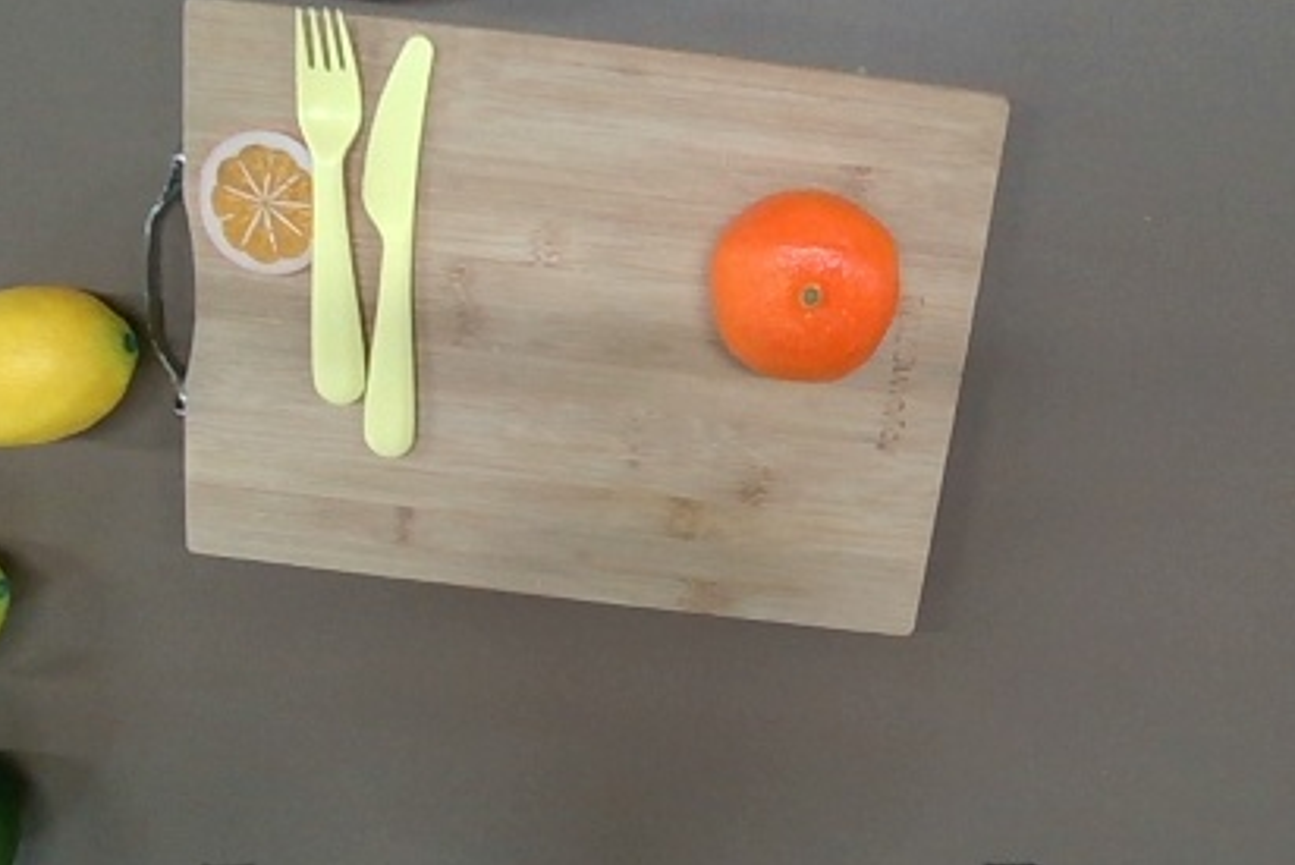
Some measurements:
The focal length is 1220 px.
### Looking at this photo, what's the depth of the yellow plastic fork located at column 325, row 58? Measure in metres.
0.478

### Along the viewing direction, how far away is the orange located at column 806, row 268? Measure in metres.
0.446

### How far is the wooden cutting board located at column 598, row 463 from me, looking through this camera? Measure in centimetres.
53.0

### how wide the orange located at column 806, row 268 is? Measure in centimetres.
6.9

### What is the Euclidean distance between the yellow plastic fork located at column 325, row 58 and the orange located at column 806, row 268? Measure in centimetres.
20.9

